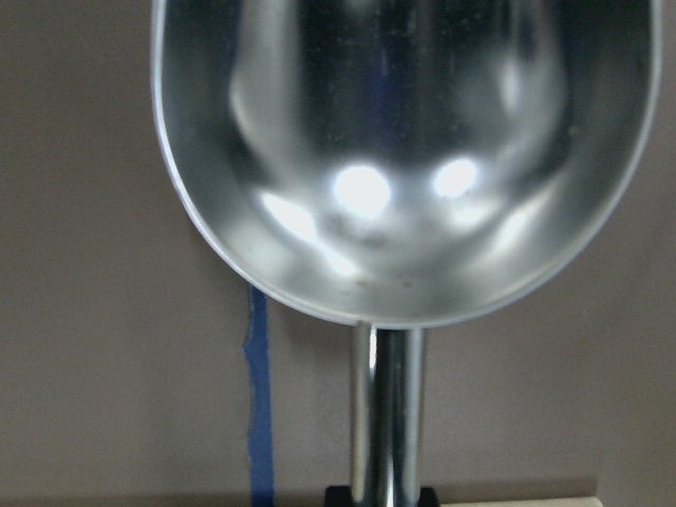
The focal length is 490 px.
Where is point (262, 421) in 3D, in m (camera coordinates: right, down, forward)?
(-0.031, 0.068, 0.194)

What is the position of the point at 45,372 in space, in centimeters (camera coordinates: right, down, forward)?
(-10.8, 4.5, 18.0)

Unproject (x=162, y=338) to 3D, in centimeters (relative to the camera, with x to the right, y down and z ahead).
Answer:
(-6.4, 3.1, 17.7)

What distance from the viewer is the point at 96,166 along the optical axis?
5.98 inches

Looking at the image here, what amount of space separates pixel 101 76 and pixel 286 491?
6.86 inches

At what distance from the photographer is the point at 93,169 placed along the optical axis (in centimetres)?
15.2

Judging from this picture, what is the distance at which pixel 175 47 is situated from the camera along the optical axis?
4.72 inches

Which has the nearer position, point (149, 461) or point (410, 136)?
point (410, 136)

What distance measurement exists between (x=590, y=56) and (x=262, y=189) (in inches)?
3.61

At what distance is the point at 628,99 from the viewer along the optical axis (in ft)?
0.40

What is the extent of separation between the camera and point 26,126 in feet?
0.48

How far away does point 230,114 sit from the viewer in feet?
0.42

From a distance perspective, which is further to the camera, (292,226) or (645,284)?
(645,284)

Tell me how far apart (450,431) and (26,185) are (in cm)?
17.9

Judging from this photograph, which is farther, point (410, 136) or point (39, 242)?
point (39, 242)

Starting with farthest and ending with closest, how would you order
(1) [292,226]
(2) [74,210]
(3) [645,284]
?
(3) [645,284], (2) [74,210], (1) [292,226]

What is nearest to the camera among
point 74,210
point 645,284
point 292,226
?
point 292,226

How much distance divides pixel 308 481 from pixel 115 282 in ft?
0.38

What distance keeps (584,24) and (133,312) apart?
6.45 inches

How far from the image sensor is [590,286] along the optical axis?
17.9 cm

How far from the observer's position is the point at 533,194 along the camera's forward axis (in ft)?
0.43

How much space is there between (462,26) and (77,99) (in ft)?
0.37

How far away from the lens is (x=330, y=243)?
129mm
